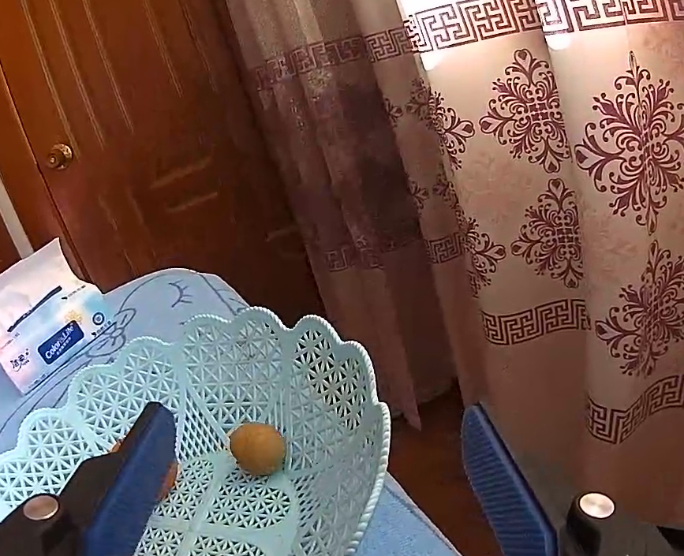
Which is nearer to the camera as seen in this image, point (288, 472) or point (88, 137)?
point (288, 472)

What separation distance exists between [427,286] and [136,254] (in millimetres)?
830

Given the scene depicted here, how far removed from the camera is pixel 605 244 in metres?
0.356

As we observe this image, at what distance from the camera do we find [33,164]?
3.756 feet

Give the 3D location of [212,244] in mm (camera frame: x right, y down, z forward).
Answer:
(-366, -97, 1343)

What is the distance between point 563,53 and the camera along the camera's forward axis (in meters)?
0.305

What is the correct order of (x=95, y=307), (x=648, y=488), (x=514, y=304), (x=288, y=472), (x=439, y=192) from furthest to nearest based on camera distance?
1. (x=439, y=192)
2. (x=514, y=304)
3. (x=648, y=488)
4. (x=95, y=307)
5. (x=288, y=472)

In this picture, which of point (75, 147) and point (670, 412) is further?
point (75, 147)

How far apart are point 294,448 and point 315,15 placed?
0.783 meters

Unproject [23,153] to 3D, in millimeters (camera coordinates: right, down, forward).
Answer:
(-895, -359, 1126)

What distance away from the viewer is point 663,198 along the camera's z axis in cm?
34.5

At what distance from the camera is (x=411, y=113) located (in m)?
0.822

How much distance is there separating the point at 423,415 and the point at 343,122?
2.278ft

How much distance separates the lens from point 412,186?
0.890 m

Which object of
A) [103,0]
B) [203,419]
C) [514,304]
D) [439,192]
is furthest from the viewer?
[103,0]

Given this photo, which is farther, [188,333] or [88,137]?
[88,137]

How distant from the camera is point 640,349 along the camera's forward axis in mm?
385

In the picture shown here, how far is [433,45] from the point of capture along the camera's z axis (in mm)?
498

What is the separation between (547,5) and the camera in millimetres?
291

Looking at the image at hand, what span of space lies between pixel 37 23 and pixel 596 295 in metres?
1.422

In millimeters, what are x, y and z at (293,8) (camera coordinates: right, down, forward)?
(-82, -484, 772)

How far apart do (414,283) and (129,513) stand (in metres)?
0.941

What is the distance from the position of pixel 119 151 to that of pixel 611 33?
123.9 centimetres
